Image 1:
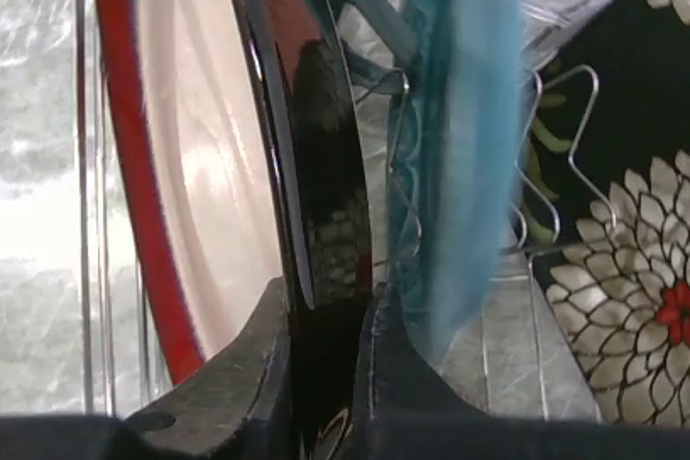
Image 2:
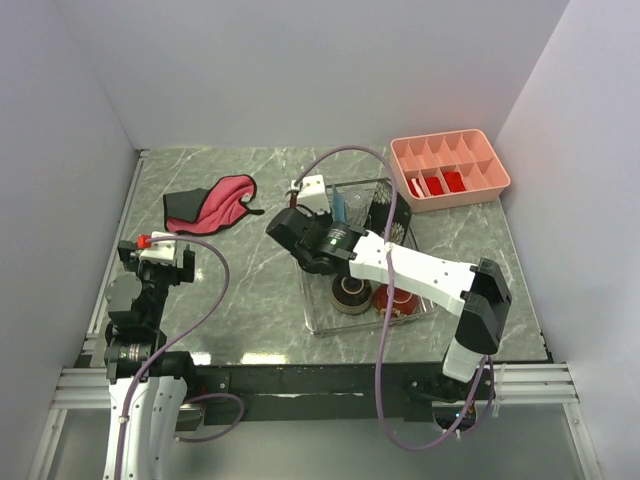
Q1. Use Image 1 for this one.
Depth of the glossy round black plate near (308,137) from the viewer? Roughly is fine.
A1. around 12 centimeters

